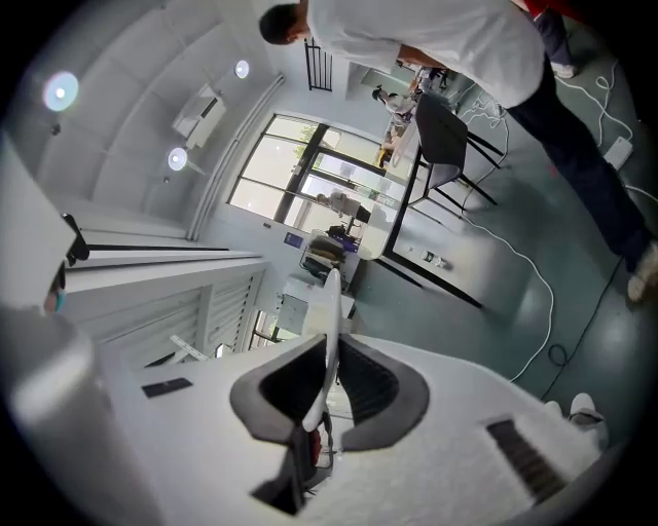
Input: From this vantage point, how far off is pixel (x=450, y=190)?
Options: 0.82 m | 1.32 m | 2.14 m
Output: 1.32 m
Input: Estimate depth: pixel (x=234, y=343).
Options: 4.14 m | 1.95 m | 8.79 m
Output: 4.14 m
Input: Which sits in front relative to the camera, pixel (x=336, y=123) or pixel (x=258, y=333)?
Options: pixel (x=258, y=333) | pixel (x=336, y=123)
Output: pixel (x=336, y=123)
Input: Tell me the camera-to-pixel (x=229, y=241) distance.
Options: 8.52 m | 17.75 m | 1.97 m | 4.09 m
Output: 4.09 m
